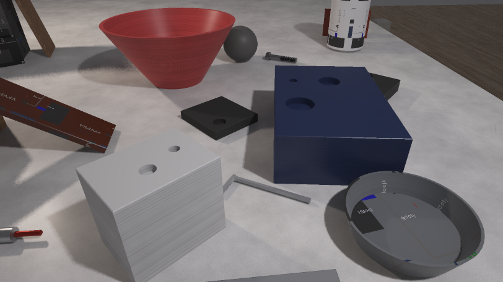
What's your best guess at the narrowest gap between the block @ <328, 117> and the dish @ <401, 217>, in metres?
0.006 meters
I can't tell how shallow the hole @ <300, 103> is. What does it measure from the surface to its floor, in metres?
0.007 meters
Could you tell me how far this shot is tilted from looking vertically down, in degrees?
57 degrees
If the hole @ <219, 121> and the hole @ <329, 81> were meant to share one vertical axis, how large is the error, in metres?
0.121 meters
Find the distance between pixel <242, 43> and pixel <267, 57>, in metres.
0.057 meters
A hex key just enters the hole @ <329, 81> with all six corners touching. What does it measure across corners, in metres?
0.023 meters
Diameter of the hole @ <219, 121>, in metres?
0.015 meters
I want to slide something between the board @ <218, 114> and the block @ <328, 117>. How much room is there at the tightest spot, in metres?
0.019 meters
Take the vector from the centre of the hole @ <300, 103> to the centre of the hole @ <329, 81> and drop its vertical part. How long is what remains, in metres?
0.067 meters
